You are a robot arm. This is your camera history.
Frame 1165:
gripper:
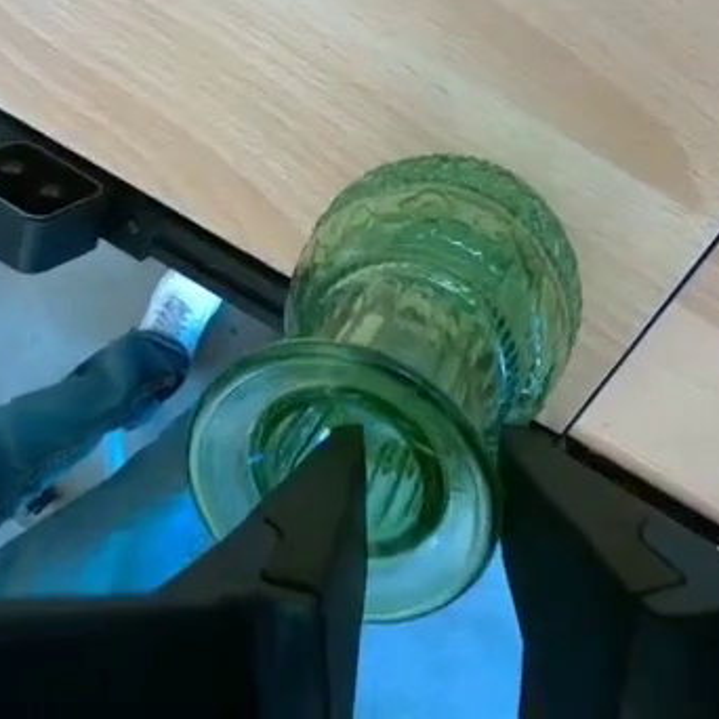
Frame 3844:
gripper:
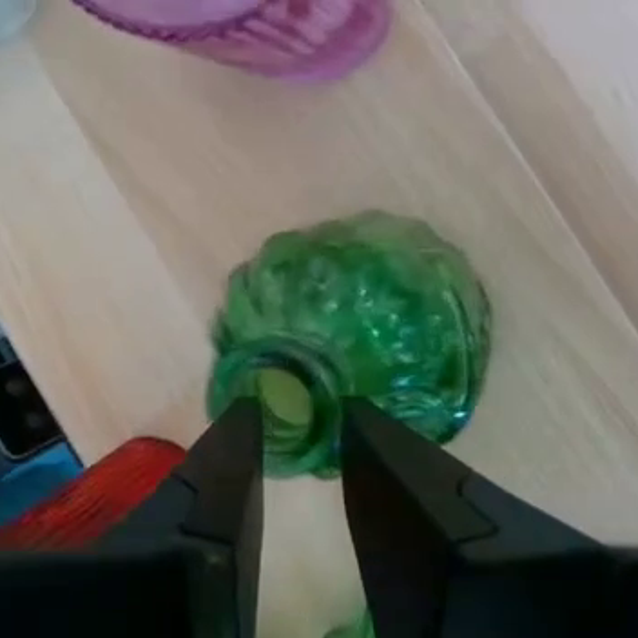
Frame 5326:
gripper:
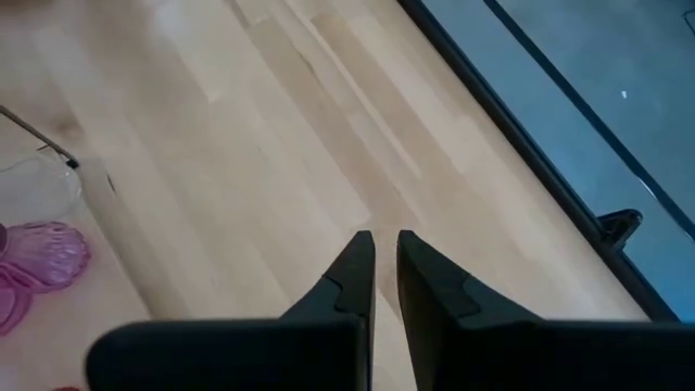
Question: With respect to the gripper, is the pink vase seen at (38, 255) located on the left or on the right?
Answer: left

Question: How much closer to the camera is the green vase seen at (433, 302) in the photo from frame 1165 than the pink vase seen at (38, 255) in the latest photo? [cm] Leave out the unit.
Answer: 13.0

